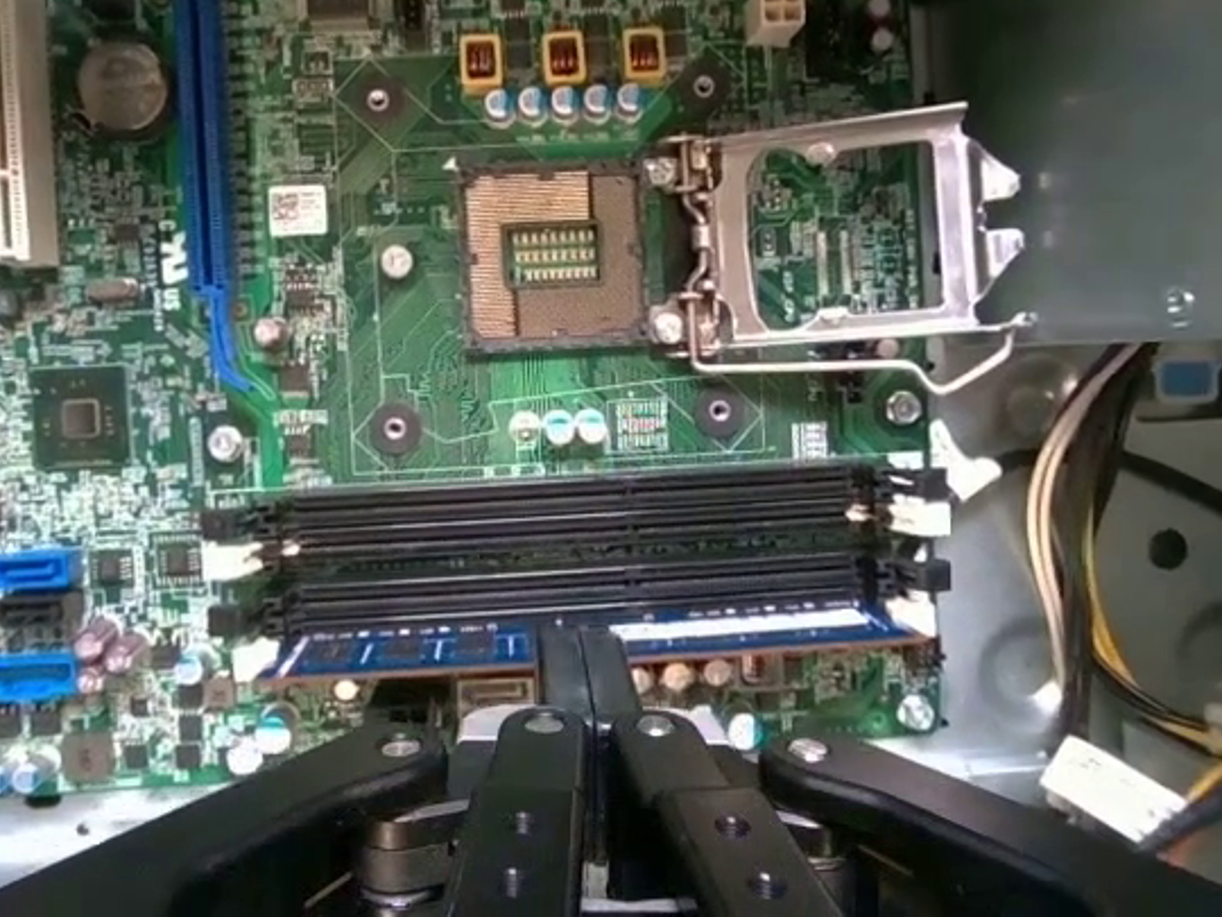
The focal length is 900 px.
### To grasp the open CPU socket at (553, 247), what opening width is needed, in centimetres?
4 centimetres wide.

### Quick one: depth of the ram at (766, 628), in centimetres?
About 19 centimetres from the camera.

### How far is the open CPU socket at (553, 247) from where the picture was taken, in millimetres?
204 millimetres from the camera.

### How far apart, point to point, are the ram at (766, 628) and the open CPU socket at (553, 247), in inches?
Straight line: 4 inches.

